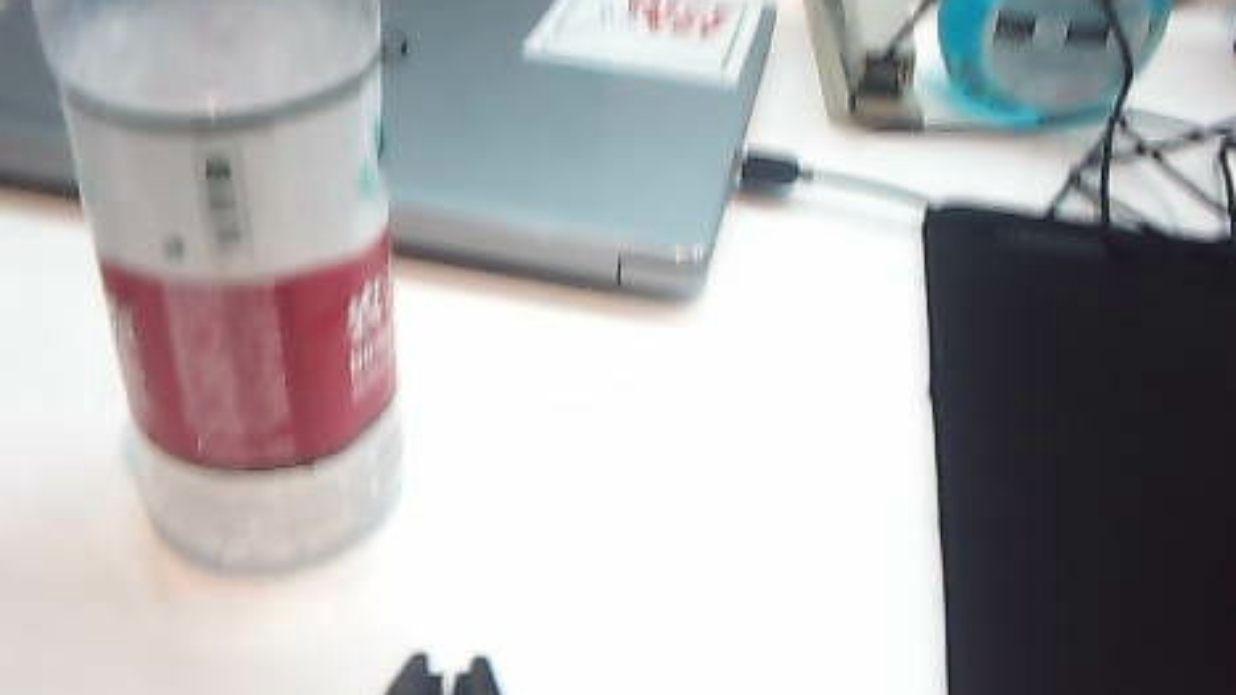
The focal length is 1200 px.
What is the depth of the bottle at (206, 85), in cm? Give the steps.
Actual size ≈ 5.9 cm
Opposite edges: (61, 100), (381, 68)
Size in the image = sqrt((381 - 61)^2 + (100 - 68)^2) = 322 px
Depth = focal length * actual size / size in the image = 1200 * 5.9 / 322 = 22.0 cm
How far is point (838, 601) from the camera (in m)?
0.29
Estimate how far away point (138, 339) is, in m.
0.25
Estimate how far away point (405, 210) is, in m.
0.39
